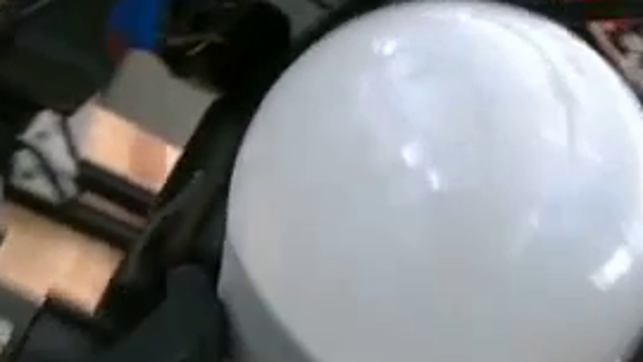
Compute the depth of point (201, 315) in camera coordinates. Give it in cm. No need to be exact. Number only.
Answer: 10
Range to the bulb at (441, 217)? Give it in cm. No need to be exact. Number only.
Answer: 9
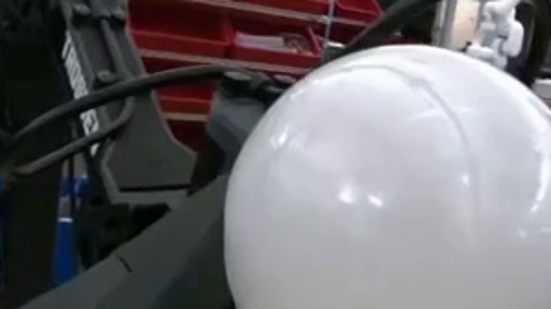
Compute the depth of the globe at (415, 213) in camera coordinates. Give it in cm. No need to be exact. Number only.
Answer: 7
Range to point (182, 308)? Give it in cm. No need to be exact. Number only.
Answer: 7
